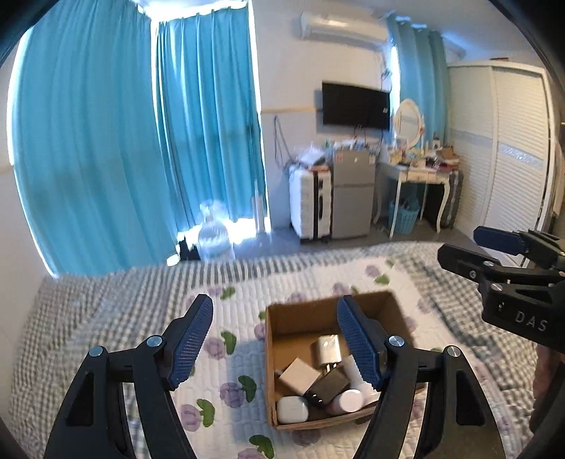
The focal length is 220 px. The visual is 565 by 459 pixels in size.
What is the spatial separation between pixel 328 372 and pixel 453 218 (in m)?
2.520

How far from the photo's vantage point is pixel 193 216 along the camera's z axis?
216.8 cm

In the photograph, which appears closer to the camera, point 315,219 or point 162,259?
point 162,259

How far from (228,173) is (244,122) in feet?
1.714

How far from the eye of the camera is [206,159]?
6.373 feet

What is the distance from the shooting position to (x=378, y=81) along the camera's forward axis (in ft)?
5.079

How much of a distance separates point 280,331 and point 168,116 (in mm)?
2091

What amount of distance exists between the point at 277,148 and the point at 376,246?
1577 millimetres

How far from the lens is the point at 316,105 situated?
168.9cm

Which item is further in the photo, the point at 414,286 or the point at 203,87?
the point at 203,87

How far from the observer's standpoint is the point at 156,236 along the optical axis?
5.017 ft

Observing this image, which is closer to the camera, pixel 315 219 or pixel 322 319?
pixel 322 319

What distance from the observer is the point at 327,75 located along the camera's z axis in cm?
153.8

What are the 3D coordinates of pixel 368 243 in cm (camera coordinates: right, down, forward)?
(86.7, 1.9, 186.7)

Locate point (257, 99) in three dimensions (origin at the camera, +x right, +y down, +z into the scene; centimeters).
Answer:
(-14.8, -128.8, 166.2)

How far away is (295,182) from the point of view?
5.782ft

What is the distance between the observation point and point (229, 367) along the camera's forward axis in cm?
32.5

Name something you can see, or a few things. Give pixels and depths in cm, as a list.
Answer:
- cluttered dressing table (420, 170): 157.6 cm
- open cardboard box (299, 310): 33.3 cm
- small fridge (353, 197): 175.8 cm
- white charger plug (327, 349): 33.8 cm
- black adapter (326, 386): 27.0 cm
- white case (291, 408): 26.0 cm
